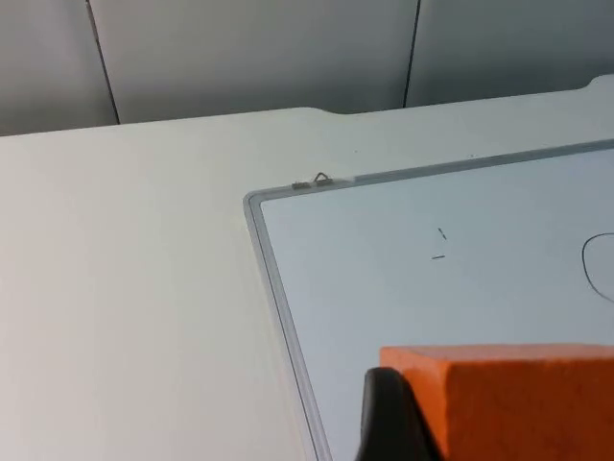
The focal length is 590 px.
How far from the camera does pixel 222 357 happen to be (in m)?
0.486

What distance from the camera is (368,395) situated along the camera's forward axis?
10.1 cm

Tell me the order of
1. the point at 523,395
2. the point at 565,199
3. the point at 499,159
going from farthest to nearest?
the point at 499,159
the point at 565,199
the point at 523,395

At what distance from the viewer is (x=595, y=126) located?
746 mm

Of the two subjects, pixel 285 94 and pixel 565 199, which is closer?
pixel 565 199

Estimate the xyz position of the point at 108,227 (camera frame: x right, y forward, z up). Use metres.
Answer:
(-0.205, 0.603, 0.014)

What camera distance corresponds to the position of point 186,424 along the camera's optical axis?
1.452 ft

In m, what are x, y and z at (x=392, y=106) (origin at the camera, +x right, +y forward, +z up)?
(0.120, 0.855, 0.196)

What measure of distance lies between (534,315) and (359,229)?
0.599 ft

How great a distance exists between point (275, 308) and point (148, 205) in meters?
0.204

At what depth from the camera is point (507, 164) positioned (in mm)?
673

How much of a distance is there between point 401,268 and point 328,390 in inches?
5.84

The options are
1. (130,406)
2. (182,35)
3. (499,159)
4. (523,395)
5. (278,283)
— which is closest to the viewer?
(523,395)

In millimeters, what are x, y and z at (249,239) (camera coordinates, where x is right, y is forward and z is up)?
(-60, 588, 2)

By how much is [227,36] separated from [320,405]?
497mm

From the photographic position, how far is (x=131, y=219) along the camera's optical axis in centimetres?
61.2

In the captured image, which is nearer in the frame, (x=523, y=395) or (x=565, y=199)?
(x=523, y=395)

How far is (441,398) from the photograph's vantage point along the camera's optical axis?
0.098 metres

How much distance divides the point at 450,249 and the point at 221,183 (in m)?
0.261

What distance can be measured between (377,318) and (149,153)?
356 mm

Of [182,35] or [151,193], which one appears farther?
[182,35]

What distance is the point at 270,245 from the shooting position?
0.578m

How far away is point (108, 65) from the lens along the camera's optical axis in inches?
29.52
